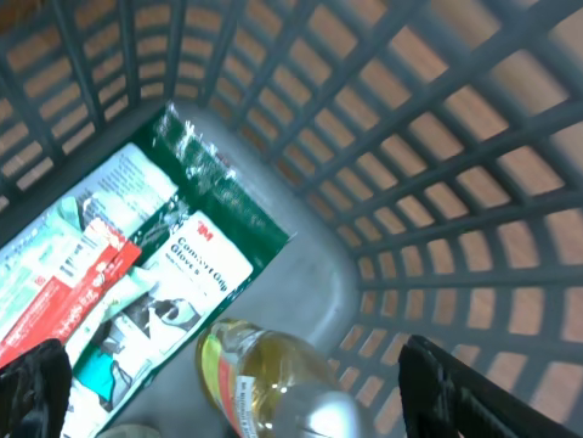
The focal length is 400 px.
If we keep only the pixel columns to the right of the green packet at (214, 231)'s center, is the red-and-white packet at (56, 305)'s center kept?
no
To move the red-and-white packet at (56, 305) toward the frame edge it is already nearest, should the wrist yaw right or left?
right
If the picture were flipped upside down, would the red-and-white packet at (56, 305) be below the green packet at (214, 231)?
no
